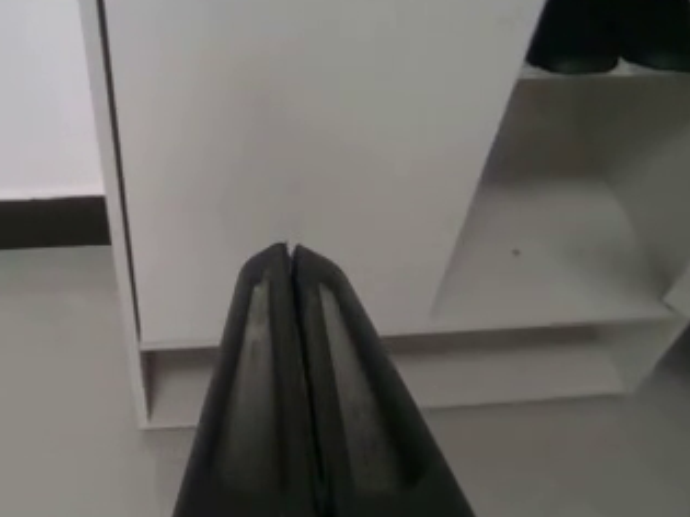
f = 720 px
the depth at the surface at <5, 5>? I need it in cm. Roughly is fine. Answer in JSON.
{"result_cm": 52}
What distance is the surface at <575, 285> from the camera at? I need it in cm. Roughly is fine. Answer in JSON.
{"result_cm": 59}
Which is farther away in this picture, the surface at <675, 423> or the surface at <31, 23>? Answer in JSON.
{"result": "surface at <675, 423>"}
The surface at <623, 382> and the surface at <529, 283>: which is further from the camera? Answer in JSON.
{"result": "surface at <623, 382>"}
Based on this photo, what's the distance between the surface at <575, 285> and the surface at <623, 382>? I need it in cm. Roughly is fine. Answer in JSON.
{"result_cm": 15}
